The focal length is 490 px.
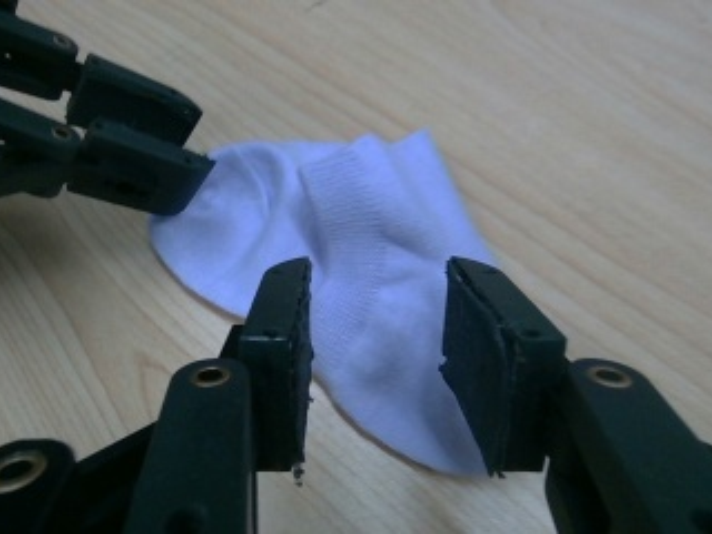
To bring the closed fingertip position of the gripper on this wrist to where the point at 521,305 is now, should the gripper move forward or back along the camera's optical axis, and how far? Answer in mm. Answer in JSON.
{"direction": "back", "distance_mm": 31}

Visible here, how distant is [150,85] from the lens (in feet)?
0.519

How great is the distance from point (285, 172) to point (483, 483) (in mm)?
111

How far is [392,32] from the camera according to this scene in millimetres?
234

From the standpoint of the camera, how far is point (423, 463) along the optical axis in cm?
12.3

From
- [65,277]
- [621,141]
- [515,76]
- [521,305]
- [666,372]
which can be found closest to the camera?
[521,305]

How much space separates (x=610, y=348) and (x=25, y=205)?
0.210 m

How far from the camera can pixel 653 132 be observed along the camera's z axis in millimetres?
192

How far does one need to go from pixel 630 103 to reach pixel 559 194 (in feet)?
0.207

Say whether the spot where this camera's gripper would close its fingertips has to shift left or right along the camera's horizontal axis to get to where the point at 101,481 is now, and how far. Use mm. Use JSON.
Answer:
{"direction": "left", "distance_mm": 36}

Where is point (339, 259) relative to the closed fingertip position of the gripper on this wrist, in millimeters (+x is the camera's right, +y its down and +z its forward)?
(-9, -9, 29)

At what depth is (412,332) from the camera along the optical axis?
0.420ft

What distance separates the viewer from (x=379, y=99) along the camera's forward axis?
0.682 ft

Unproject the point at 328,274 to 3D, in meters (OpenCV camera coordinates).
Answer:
(-0.008, 0.002, 0.138)

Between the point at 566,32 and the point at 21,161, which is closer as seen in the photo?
the point at 21,161

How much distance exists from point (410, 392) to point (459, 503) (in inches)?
1.16

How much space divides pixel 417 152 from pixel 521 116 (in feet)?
0.216

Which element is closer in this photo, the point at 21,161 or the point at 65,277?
the point at 21,161

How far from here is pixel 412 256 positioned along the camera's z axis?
0.138m

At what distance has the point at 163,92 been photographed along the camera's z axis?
16.0 centimetres

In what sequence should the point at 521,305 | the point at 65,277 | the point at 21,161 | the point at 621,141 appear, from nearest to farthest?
the point at 521,305, the point at 21,161, the point at 65,277, the point at 621,141

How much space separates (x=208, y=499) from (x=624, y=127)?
0.674ft

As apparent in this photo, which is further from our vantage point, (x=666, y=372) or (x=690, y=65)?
(x=690, y=65)

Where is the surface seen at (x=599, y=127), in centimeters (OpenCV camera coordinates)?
(9.6, -5.5, 19.5)

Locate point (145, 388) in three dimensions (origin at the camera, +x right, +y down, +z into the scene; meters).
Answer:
(-0.062, 0.036, 0.139)

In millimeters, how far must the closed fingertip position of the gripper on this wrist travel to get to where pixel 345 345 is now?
27

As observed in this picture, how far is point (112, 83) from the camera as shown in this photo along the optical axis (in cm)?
15.0
